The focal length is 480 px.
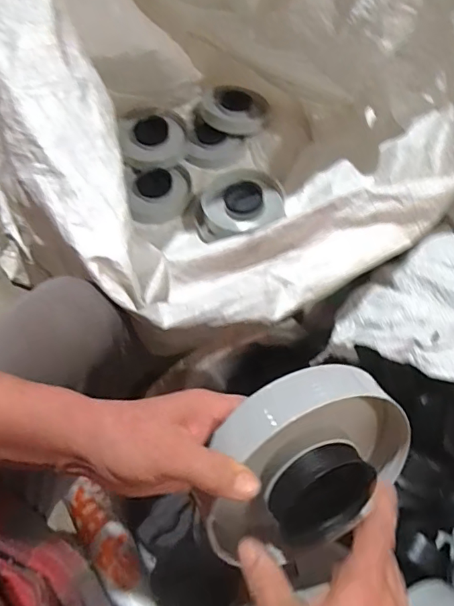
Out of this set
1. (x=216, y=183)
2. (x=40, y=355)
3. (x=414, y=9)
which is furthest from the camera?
(x=216, y=183)

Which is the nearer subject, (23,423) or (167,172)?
(23,423)

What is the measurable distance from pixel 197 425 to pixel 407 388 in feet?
1.088

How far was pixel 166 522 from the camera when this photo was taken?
59.6cm

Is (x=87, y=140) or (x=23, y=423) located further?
(x=87, y=140)

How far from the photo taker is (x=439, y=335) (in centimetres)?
45.4

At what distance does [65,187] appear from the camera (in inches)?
17.00

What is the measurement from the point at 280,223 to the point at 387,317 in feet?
0.494

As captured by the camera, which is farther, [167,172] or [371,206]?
[167,172]

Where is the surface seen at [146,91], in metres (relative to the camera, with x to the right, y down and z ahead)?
(-0.160, -0.432, 0.967)

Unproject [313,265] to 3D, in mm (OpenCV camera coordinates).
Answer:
(95, -43, 511)

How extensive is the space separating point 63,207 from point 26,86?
121mm

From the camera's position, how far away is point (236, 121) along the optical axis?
3.461 ft

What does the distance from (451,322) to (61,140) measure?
0.402 m

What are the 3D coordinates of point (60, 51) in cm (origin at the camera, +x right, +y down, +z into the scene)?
(-15.7, -24.2, 46.0)

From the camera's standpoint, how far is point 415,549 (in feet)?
1.705

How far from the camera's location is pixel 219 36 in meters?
1.010

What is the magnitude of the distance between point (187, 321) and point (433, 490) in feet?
1.039

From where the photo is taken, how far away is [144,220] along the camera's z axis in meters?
1.002

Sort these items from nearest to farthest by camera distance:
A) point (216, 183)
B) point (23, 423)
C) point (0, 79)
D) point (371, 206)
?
point (23, 423) < point (0, 79) < point (371, 206) < point (216, 183)

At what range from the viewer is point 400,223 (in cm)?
51.4

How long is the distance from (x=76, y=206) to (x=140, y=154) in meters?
0.655

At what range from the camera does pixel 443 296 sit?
0.485 meters
